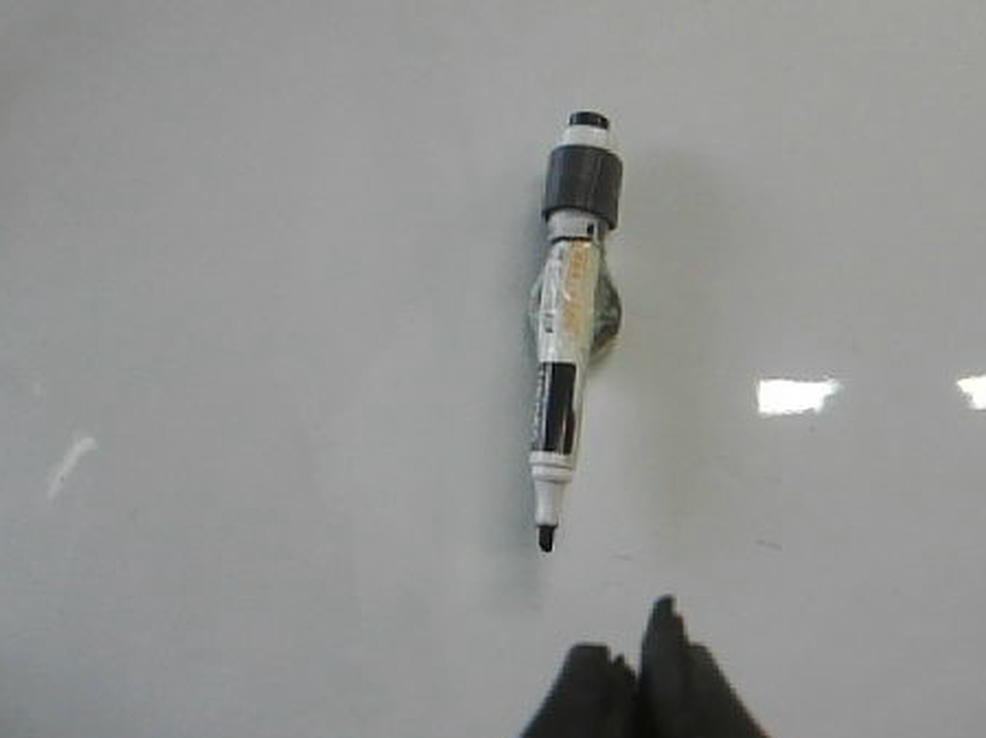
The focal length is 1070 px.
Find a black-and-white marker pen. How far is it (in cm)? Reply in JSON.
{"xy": [562, 329], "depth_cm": 33.3}
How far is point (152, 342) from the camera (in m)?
0.362
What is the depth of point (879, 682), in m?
0.348
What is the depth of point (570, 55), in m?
0.362
